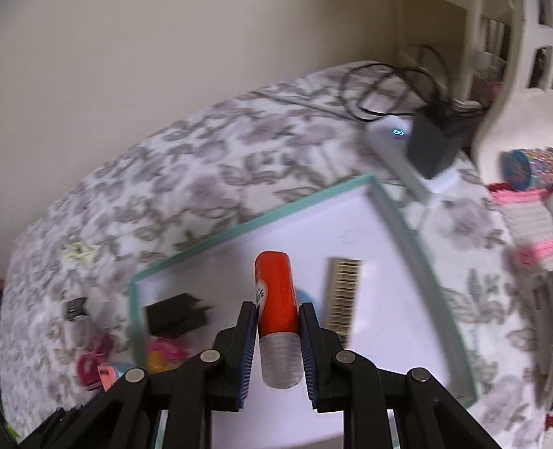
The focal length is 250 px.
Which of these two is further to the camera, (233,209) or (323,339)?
(233,209)

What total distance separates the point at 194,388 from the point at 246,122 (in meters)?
0.372

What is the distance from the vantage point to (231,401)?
6.1 cm

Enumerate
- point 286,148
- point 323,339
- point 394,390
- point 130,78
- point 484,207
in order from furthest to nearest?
point 130,78 > point 286,148 > point 484,207 > point 323,339 > point 394,390

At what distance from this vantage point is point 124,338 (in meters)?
0.251

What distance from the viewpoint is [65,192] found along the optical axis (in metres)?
0.500

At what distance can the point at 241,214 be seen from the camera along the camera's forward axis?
28.4cm

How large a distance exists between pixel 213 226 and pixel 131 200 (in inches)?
7.37

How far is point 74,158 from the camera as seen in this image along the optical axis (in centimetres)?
44.3

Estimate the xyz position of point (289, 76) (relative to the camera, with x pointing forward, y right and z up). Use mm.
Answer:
(430, 26, 294)

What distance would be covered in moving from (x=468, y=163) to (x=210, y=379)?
33.7cm

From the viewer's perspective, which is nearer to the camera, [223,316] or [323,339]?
[323,339]

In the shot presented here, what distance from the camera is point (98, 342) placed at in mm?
257

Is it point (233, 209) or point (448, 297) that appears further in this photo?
point (233, 209)

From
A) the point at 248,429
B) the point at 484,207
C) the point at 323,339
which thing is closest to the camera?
the point at 323,339

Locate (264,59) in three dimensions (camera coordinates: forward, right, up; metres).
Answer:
(0.396, -0.022, 0.312)

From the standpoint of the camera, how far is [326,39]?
376mm

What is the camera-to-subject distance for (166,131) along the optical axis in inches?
16.94

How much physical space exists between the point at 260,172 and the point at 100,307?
273 mm

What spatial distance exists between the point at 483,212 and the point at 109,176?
0.621 metres

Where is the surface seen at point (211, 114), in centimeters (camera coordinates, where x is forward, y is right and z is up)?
(40.8, -11.6, 19.8)

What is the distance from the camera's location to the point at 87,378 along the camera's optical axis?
0.724ft

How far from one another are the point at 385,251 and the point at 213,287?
176 mm
